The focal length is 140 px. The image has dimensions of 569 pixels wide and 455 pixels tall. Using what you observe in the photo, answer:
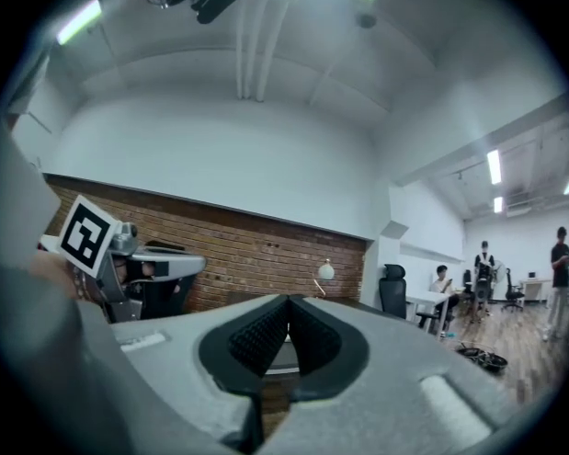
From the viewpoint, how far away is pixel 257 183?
1.17 m

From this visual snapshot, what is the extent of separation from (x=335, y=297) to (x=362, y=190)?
126.1 centimetres

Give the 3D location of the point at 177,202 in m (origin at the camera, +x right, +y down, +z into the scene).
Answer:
(-0.974, -0.221, 1.083)

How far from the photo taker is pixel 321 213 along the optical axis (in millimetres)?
1288

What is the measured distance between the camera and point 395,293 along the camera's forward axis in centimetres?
112.1

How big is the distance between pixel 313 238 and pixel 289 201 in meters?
0.46

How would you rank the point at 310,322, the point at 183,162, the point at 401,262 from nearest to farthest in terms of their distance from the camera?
1. the point at 310,322
2. the point at 183,162
3. the point at 401,262

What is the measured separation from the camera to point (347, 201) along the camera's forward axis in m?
1.40

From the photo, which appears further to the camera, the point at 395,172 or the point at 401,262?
the point at 401,262

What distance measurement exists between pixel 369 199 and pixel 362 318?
1794 millimetres

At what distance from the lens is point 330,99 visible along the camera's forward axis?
1.42m

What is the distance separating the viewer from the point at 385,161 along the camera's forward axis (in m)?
1.47

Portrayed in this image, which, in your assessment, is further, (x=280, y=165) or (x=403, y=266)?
(x=403, y=266)

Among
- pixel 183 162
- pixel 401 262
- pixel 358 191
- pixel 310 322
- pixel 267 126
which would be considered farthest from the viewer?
pixel 401 262

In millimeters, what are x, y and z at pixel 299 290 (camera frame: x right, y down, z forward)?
(138, 608, 1255)

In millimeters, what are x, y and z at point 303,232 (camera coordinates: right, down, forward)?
(191, 46, 1359)

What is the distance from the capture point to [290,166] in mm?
1281

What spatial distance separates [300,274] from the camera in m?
1.28

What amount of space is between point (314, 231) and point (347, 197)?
0.52 meters

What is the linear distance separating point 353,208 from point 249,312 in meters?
1.56

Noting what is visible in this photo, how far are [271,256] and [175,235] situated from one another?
884mm

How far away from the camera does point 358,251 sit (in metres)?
1.50

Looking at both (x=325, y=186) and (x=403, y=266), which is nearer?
(x=325, y=186)
